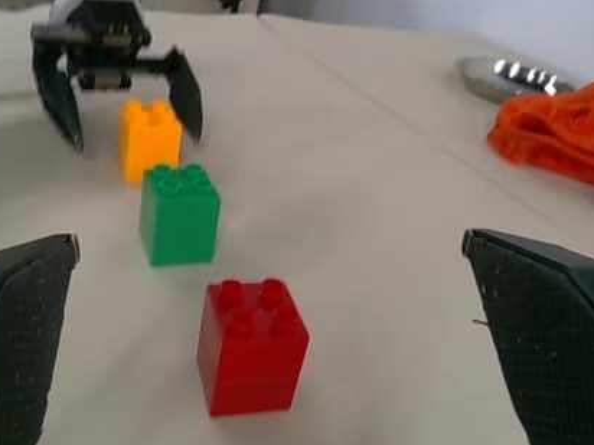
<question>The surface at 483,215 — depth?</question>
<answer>39.5 centimeters.</answer>
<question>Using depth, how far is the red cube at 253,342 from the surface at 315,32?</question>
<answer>65.1 centimeters.</answer>
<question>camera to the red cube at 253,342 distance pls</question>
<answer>19.3 centimeters.</answer>
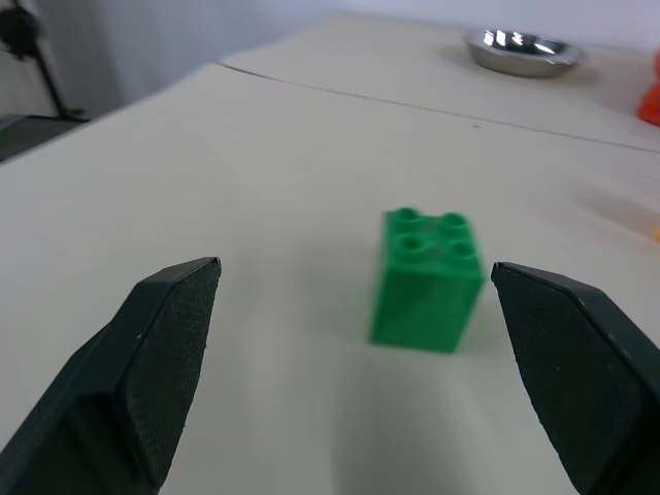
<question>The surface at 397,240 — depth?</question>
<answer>13.5 centimeters.</answer>
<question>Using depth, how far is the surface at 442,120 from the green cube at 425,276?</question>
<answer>22.8 centimeters.</answer>
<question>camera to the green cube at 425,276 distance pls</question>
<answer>12.7 centimeters.</answer>
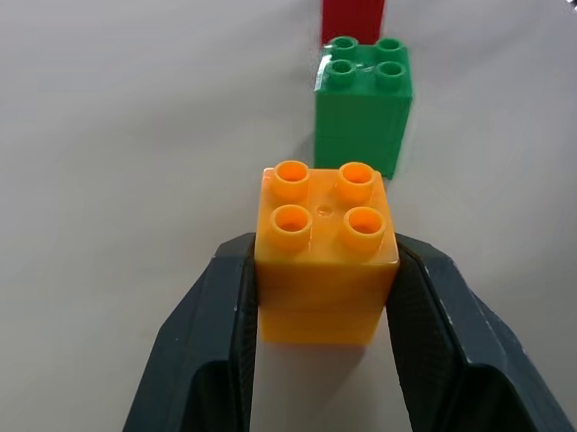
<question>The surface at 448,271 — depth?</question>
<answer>7.4 centimeters.</answer>
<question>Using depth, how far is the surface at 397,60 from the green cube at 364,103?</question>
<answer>2.3 centimeters.</answer>
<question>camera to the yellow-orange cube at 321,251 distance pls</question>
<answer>8.3 centimeters.</answer>
